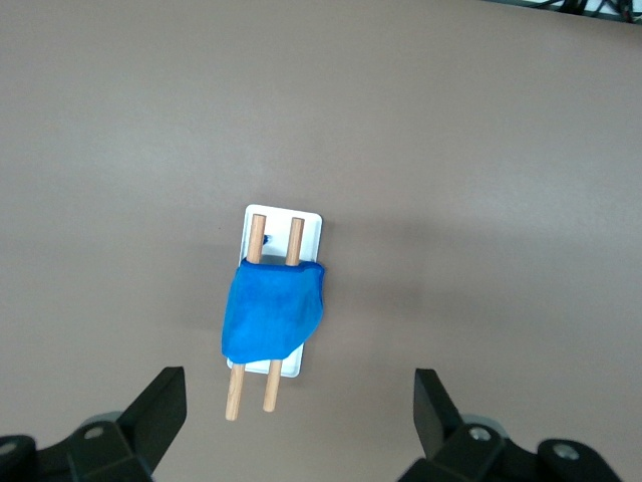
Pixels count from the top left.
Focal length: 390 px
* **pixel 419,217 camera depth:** 0.555 m
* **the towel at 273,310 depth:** 0.437 m
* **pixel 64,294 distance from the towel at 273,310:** 0.338 m
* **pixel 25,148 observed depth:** 0.529 m
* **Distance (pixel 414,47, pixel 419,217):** 0.232 m
